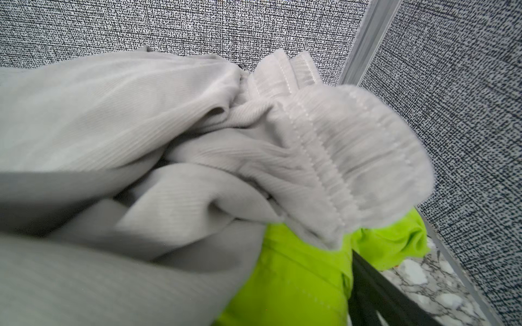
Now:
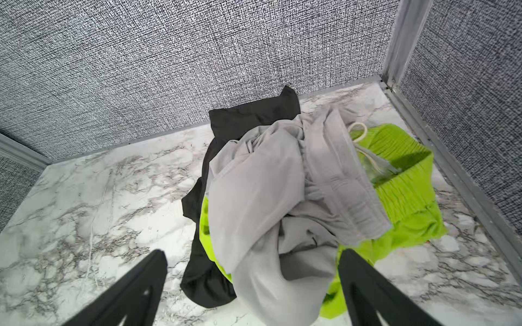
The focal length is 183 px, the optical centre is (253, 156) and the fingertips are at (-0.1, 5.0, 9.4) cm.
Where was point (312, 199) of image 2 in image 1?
[245, 122]
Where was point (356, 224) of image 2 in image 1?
[346, 173]
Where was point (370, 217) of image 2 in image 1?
[387, 156]
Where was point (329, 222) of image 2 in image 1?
[276, 169]
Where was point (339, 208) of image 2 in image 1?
[304, 134]
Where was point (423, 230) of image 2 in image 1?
[403, 242]
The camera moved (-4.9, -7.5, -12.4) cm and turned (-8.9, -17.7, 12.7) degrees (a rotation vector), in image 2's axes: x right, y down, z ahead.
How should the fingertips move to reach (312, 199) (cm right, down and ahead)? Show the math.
Match in image 1: (245, 122)
Lens distortion: small
Corrected for the turn = (245, 122) rotated by (8.9, 17.7, -12.7) degrees = (292, 86)
Shift in y = 86 - 199 = -113 px
Pixels from centre = 86 - 156 = -70 px
Depth = (focal length * move down - pixels from centre * move ahead) / shift = (183 * (-7.5) - (-70) * (-12.4)) / (-113) = (-1372.5 - 868) / (-113) = -2240.5 / (-113) = 19.8 cm
Right of the camera ~ 6.3 cm
Down from the camera ~ 4.3 cm
Offset = (right, down, depth) - fingertips = (6.3, 4.3, 19.8) - (-0.1, 5.0, 9.4) = (6.4, -0.7, 10.4) cm
Would the fingertips close on that exact spot? no
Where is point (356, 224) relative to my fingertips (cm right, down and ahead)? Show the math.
Match in image 1: (346, 173)
Lens distortion: small
Corrected for the turn = (346, 173) rotated by (8.9, 17.7, -12.7) degrees = (433, 111)
Shift in y = 111 - 224 = -113 px
Pixels from centre = 111 - 156 = -45 px
Depth = (focal length * move down - pixels from centre * move ahead) / shift = (183 * (-7.5) - (-45) * (-12.4)) / (-113) = (-1372.5 - 558) / (-113) = -1930.5 / (-113) = 17.1 cm
Right of the camera ~ 9.6 cm
Down from the camera ~ 5.9 cm
Offset = (right, down, depth) - fingertips = (9.6, 5.9, 17.1) - (-0.1, 5.0, 9.4) = (9.7, 0.9, 7.7) cm
Would the fingertips close on that exact spot? no
